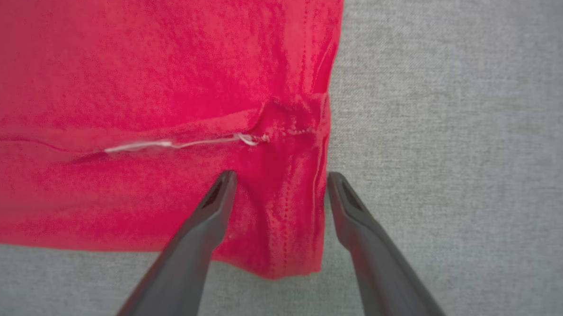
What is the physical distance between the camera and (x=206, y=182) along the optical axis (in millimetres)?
103

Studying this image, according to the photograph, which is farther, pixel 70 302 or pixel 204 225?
pixel 70 302

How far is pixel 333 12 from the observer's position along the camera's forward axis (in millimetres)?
101

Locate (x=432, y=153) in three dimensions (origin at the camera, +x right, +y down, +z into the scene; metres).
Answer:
(0.068, -0.002, 0.106)

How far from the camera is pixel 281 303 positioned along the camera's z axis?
110 mm

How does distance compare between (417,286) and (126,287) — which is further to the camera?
(126,287)

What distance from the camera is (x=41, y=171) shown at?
100mm

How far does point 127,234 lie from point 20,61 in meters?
0.096

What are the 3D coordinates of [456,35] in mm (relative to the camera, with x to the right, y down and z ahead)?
(81, -57, 106)

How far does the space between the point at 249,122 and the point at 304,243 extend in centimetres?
6.0

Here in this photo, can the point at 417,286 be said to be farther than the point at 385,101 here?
No

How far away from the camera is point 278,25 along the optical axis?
0.100 metres

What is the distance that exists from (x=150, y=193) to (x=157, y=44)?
6.7 cm

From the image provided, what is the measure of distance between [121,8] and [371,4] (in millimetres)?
113

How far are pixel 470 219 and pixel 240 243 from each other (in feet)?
0.352

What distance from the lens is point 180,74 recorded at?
0.101 meters

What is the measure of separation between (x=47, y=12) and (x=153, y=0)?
51mm

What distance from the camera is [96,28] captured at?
0.098 m

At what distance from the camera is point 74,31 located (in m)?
0.097

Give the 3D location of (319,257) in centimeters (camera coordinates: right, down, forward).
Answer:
(1.8, 4.6, 10.9)

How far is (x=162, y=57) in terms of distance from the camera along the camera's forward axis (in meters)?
0.100
